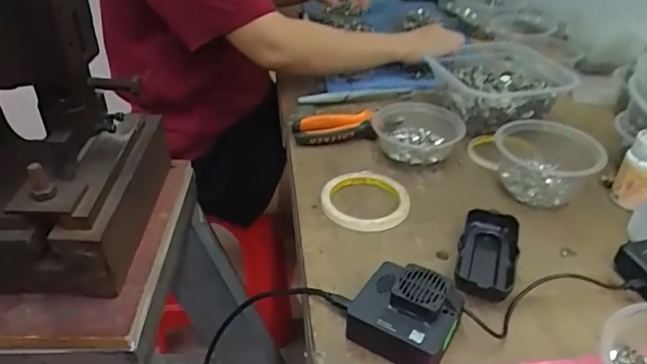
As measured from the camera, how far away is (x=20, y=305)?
1.563 ft

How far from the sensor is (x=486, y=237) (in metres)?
0.514

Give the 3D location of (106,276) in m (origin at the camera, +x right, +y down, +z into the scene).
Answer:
(-0.205, 0.089, 0.472)

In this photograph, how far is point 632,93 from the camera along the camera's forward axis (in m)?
0.570

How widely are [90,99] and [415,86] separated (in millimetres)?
488

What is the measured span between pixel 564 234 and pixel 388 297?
0.228 metres

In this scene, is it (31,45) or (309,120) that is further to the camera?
(309,120)

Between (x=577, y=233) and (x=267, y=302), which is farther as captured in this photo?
(x=267, y=302)

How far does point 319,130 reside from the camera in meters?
0.650

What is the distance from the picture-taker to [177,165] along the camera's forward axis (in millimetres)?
663

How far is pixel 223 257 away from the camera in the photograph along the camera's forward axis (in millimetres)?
763

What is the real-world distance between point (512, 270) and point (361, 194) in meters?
0.187

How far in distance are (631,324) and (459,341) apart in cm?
12.6

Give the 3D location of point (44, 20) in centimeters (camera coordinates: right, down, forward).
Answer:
(-21.9, -12.6, 39.1)

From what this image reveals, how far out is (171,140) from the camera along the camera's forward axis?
0.925 metres

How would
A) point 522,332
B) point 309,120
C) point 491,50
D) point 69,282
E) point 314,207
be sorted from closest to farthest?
point 522,332 → point 69,282 → point 314,207 → point 309,120 → point 491,50

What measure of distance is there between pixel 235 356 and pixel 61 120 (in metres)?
0.638

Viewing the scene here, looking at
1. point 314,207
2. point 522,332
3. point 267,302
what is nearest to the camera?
point 522,332

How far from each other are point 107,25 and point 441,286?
28.72 inches

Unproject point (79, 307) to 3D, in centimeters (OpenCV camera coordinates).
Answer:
(-23.6, 12.1, 48.3)

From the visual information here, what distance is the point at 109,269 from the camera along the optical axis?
469mm

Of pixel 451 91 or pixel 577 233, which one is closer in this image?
pixel 577 233

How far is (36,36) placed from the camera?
1.311 feet
